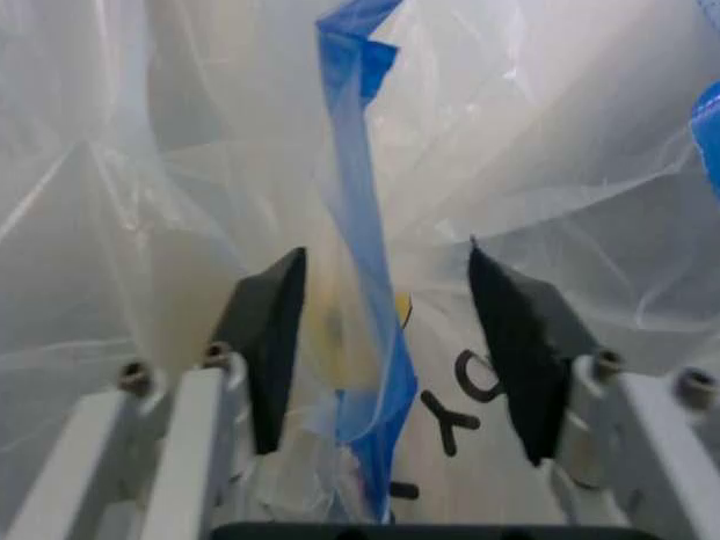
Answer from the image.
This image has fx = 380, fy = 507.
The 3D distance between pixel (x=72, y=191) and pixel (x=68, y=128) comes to 4.5cm.
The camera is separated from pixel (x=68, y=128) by 23.7cm.
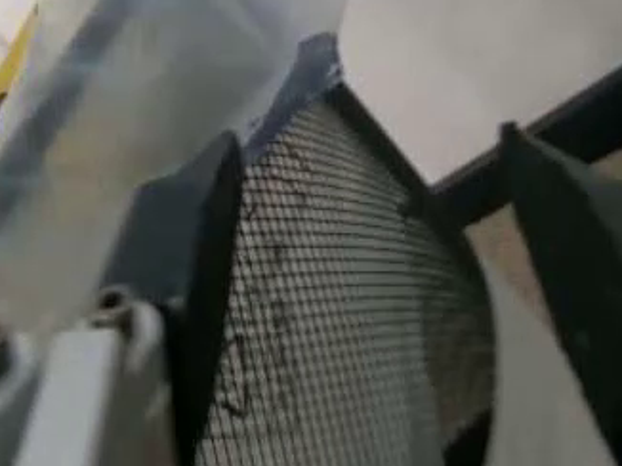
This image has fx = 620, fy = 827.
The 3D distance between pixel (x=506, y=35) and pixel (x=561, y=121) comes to 7.8cm.
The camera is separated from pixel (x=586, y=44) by 48.0cm.
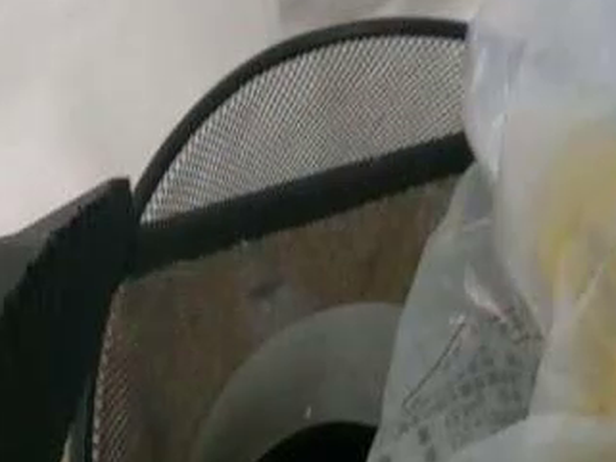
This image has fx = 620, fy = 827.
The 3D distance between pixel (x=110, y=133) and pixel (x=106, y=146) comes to 1.2cm.
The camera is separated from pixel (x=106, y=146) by 52.8cm.
